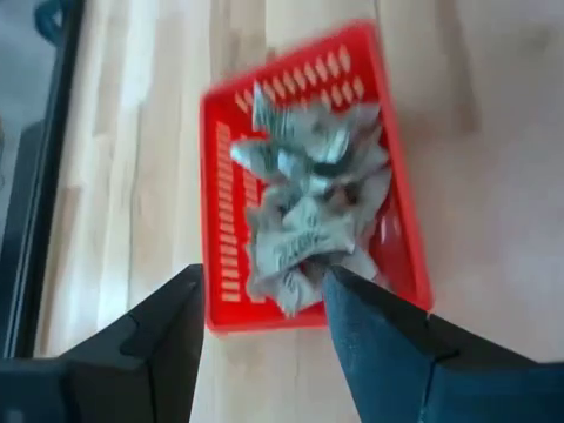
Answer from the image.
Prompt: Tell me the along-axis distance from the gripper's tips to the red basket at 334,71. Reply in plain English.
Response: About 14.5 centimetres along the axis.

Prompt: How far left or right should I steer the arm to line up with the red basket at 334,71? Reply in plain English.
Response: About 5.1 centimetres right, I think.

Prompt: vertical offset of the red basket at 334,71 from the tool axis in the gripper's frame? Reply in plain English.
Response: Target offset 5.9 centimetres up.

